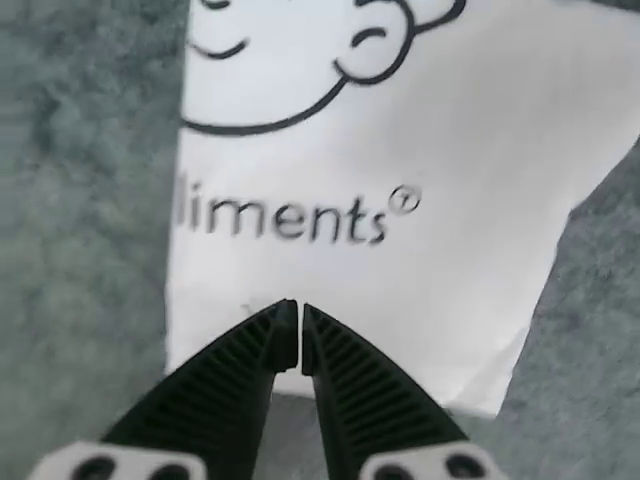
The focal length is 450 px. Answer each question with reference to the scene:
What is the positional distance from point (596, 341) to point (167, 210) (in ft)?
0.656

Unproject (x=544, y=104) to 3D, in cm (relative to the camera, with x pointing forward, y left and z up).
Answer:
(16.6, -8.4, 4.8)

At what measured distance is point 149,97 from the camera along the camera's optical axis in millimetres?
171

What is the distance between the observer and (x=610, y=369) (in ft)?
0.705

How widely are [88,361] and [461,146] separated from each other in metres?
0.198

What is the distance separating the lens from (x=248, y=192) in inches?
7.14

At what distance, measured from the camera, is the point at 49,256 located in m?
0.200

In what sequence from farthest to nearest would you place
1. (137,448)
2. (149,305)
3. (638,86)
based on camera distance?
(149,305), (638,86), (137,448)

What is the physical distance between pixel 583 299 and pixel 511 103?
0.095m

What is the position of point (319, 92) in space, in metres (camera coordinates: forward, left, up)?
(0.167, -0.002, 0.053)

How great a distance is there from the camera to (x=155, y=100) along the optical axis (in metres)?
0.172

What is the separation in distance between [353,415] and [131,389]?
17.6cm

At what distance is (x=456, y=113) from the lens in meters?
0.168

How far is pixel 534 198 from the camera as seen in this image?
18.0 cm

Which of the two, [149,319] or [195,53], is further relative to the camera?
[149,319]

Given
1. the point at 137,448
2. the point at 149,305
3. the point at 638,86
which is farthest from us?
the point at 149,305

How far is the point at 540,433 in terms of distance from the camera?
0.761 feet

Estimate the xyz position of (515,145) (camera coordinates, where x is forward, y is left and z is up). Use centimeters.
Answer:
(17.2, -7.6, 3.4)

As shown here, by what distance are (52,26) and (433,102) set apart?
14.0 cm

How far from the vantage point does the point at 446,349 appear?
0.202 meters

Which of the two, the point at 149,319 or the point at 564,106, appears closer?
the point at 564,106

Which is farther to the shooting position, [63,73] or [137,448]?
[63,73]

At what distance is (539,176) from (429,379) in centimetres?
10.0
